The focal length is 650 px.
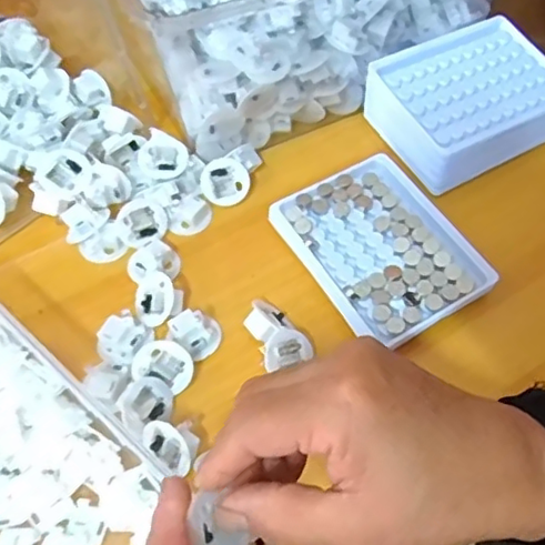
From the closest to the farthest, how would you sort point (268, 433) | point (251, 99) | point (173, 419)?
point (268, 433)
point (173, 419)
point (251, 99)

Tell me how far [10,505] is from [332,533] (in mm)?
196

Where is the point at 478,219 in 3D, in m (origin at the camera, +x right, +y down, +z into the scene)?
(0.152, -0.039, 0.461)

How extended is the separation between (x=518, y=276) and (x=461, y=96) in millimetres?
137

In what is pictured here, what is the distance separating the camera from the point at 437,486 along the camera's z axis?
0.749 feet

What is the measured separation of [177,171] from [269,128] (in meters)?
0.075

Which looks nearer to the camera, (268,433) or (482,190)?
(268,433)

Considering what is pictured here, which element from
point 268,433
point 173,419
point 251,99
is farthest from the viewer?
point 251,99

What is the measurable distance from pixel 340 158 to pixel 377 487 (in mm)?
304

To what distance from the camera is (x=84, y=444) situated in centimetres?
36.7

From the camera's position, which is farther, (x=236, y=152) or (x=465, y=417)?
(x=236, y=152)

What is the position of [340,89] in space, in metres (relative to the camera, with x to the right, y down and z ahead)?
(0.051, -0.138, 0.479)

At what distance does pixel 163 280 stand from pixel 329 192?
0.126m

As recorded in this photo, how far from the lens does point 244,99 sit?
1.457 ft

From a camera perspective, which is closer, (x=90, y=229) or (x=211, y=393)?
(x=211, y=393)

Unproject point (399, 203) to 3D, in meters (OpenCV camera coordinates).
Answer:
(0.087, -0.047, 0.437)

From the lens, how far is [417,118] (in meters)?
0.441

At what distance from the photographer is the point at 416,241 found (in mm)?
417

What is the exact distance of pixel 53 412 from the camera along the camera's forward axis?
37.1 centimetres

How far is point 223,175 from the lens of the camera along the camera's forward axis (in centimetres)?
46.0

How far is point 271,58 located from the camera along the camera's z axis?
0.444m

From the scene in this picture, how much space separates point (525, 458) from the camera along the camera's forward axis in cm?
24.7

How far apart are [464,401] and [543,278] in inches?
8.23
